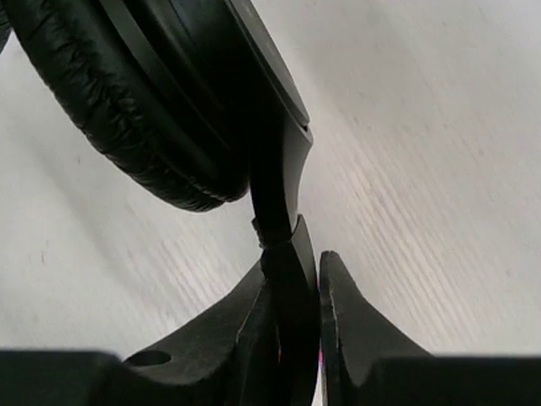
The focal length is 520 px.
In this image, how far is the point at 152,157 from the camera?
0.091m

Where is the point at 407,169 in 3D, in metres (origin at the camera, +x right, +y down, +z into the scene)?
(0.074, -0.018, 0.279)

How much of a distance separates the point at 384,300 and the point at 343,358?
0.214m

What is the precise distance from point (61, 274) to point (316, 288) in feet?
0.720

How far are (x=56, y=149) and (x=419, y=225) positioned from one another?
0.662 feet

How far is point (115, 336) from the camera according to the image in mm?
293

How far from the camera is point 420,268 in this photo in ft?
0.912

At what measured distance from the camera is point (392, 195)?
27.9cm

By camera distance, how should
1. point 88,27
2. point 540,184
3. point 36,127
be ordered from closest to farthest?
point 88,27, point 540,184, point 36,127

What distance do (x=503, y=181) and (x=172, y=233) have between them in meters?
0.182

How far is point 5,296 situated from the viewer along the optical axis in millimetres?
299

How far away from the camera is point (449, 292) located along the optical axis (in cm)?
27.7

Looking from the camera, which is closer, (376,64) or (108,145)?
(108,145)

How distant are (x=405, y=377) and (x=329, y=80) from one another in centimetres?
26.3

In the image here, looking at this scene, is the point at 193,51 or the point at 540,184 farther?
the point at 540,184

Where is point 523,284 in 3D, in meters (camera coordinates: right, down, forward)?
(0.138, 0.045, 0.273)

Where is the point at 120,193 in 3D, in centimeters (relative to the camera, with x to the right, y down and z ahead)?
(-8.1, -0.5, 29.3)

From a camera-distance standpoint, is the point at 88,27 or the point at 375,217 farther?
the point at 375,217

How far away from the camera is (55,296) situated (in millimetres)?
297

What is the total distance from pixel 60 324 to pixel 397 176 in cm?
20.1

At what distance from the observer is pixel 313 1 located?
0.283m

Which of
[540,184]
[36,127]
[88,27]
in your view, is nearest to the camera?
[88,27]

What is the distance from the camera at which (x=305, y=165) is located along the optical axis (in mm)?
283
